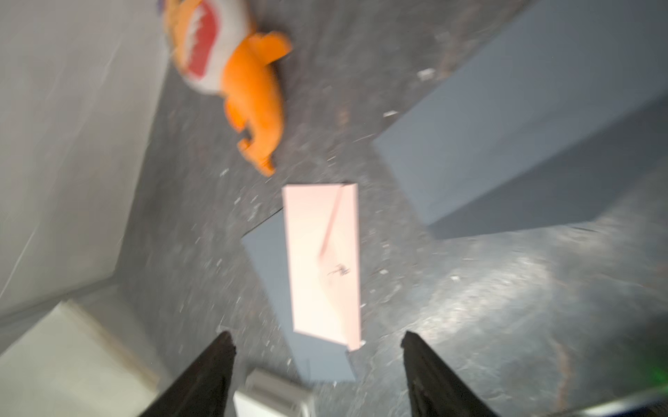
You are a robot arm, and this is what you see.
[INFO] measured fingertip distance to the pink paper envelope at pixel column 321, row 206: 9in
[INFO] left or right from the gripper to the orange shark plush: left
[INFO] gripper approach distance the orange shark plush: 10in
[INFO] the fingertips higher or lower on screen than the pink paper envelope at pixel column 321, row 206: lower
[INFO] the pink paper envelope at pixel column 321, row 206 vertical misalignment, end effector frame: down: 2in
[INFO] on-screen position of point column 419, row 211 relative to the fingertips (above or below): above
